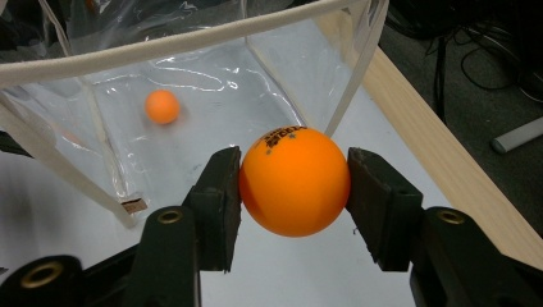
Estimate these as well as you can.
Prompt: Could you tell me whether the orange ball seen at [163, 108] would fit into a gap 53 mm wide? (Y/N)
Response: Y

Prompt: Could you estimate how far the orange ball seen at [163, 108] is from the camera, in mm? Roughly is fine.
Response: Close to 322 mm.

